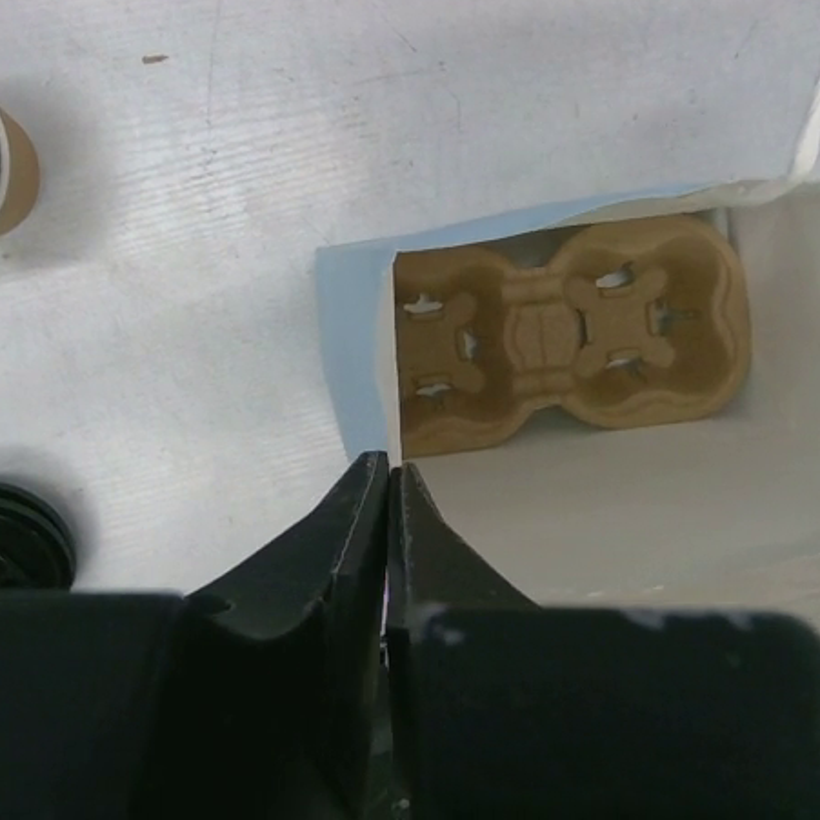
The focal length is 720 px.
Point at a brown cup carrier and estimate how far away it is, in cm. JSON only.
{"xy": [628, 333], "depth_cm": 37.0}
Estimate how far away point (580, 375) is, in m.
0.368
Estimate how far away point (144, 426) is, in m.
0.391
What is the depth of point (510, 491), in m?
0.357
